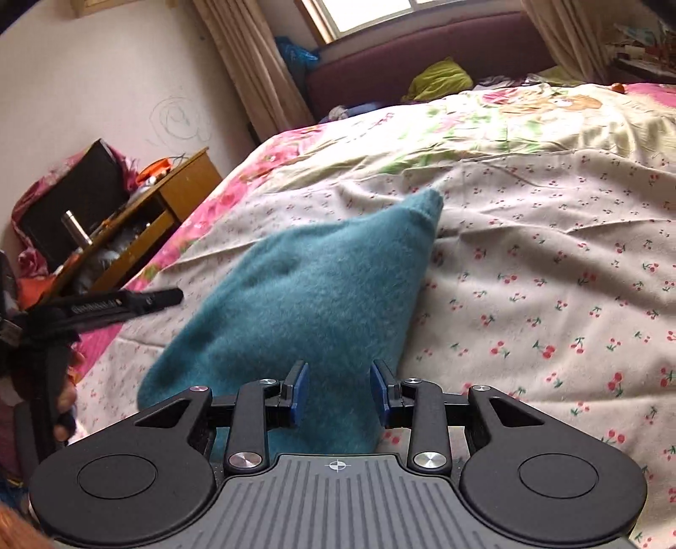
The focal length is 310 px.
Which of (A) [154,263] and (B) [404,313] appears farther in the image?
(A) [154,263]

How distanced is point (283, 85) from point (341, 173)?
1791mm

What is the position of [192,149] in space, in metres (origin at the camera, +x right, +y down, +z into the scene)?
(-0.993, -0.968, 1.810)

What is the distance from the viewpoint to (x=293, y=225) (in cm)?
48.1

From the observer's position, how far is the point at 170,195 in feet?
4.013

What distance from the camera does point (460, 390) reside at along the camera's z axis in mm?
205

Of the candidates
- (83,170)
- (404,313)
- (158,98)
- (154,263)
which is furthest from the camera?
(158,98)

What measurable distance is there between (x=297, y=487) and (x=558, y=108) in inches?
31.40

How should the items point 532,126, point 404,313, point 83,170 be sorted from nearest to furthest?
point 404,313 < point 532,126 < point 83,170

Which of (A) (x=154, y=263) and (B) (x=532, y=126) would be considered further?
(A) (x=154, y=263)

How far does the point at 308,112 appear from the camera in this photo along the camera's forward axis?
2005mm

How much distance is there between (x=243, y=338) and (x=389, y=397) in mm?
179

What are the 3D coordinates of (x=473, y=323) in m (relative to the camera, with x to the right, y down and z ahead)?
(0.110, 0.025, 0.243)

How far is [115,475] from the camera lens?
0.043 m

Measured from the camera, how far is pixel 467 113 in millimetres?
649

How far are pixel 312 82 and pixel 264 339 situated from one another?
2.233m

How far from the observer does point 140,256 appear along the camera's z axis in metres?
1.118

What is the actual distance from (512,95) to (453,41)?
115.7 cm

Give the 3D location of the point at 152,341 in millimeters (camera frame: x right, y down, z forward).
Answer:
(-304, 79, 446)

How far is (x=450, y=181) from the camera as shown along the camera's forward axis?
41.2 cm

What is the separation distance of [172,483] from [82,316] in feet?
0.576

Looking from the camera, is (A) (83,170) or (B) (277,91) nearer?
(A) (83,170)

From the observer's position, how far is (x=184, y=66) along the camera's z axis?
63.63 inches
